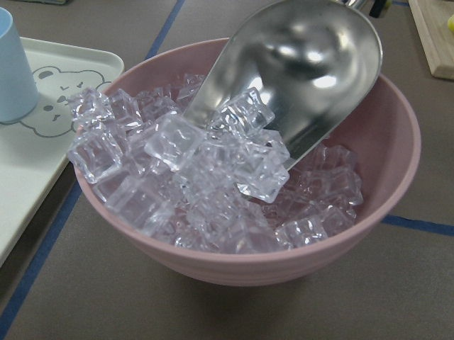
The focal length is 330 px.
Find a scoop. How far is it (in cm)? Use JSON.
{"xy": [309, 54], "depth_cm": 22.1}
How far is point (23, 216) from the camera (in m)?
0.252
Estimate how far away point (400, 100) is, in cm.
21.4
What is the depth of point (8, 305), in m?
0.225
